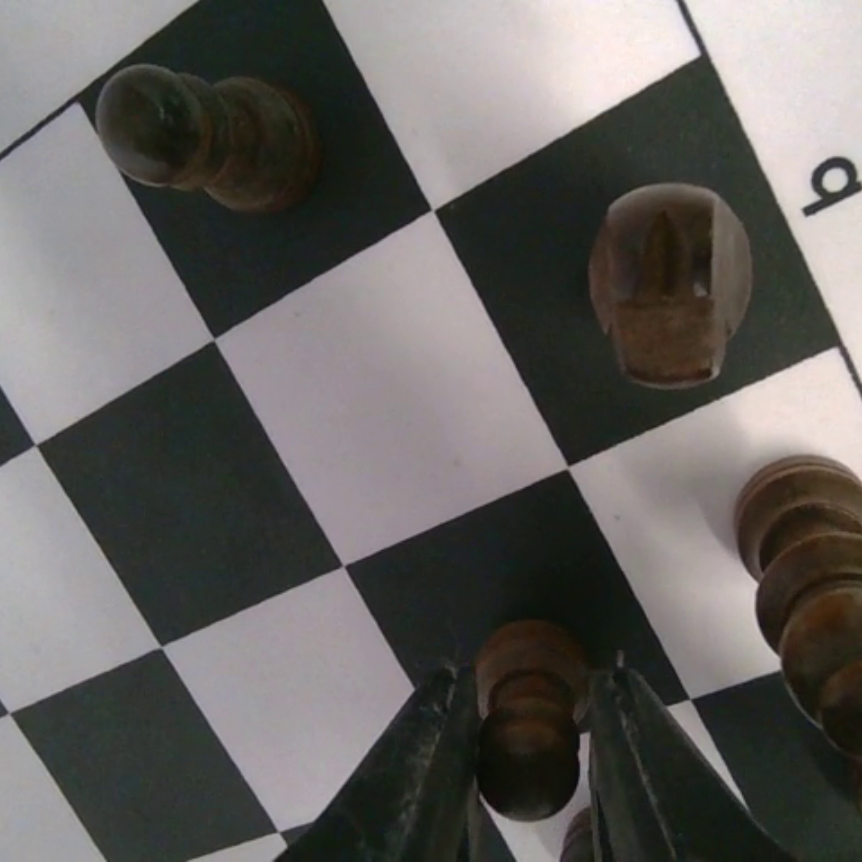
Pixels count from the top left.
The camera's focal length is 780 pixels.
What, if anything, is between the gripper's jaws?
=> A brown wooden pawn is between the gripper's jaws.
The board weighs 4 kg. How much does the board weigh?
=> The board weighs 4 kg.
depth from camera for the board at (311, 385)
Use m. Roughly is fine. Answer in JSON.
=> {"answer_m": 0.11}
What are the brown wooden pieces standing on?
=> A checkered board
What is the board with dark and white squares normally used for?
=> Playing chess
